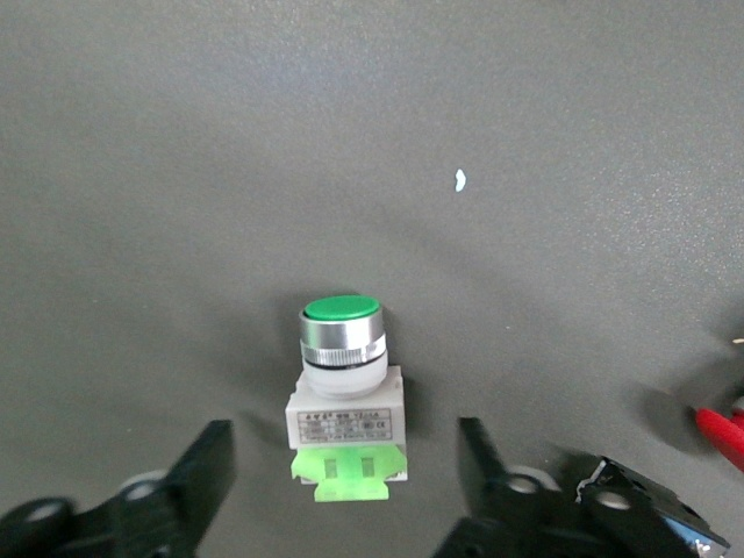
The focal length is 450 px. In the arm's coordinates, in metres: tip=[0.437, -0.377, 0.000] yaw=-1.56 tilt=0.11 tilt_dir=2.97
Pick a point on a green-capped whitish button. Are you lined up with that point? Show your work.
Green-capped whitish button: at (341, 401)
Spot straight below the gripper: (347, 454)
Offset right in the picture: about 0.001 m
Offset up in the picture: about 0.030 m
Picture right, in the arm's axes = (cos(yaw), sin(yaw)) = (cos(-1.56), sin(-1.56)) = (0.011, -1.000)
Picture up, in the arm's axes = (-sin(yaw), cos(yaw)) = (1.000, 0.011)
Move = offset right * picture right + offset up * picture up = 0.001 * (0.011, -1.000) + 0.030 * (1.000, 0.011) = (0.030, -0.001) m
New position = tip + move = (0.437, -0.377) + (0.030, -0.001) = (0.467, -0.378) m
Distance to move = sqrt(0.030^2 + (-0.001)^2) = 0.030 m
Lined up (within 0.02 m)? 0.030 >= 0.02, so no
